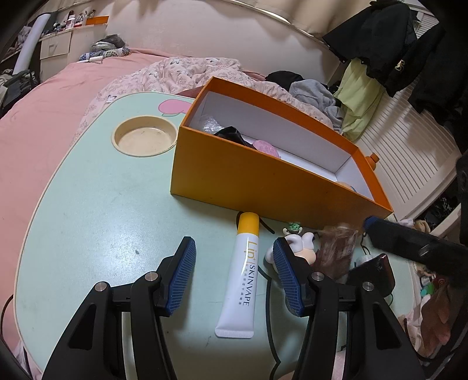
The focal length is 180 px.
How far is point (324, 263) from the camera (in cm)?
12.4
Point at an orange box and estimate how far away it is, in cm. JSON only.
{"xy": [216, 170], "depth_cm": 12.9}
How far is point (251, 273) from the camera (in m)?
0.116
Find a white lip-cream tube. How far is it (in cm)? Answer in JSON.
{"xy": [236, 319], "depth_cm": 10.2}
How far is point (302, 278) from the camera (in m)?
0.076
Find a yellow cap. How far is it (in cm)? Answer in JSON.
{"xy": [249, 219], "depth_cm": 14.4}
